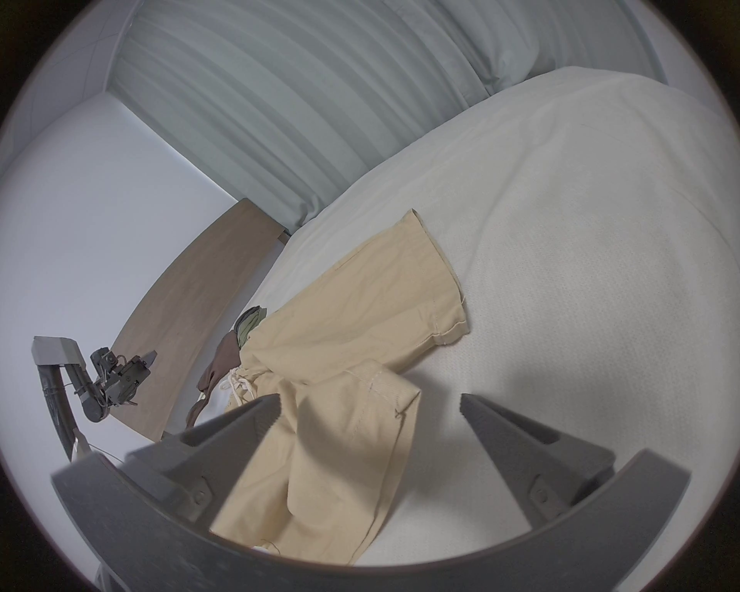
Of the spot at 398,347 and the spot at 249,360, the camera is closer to the spot at 398,347.
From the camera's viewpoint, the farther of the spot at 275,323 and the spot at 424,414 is the spot at 275,323.
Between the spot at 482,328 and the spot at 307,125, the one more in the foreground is the spot at 482,328.
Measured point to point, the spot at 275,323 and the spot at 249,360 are 8.5 centimetres apart.
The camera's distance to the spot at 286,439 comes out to 18.2 centimetres.
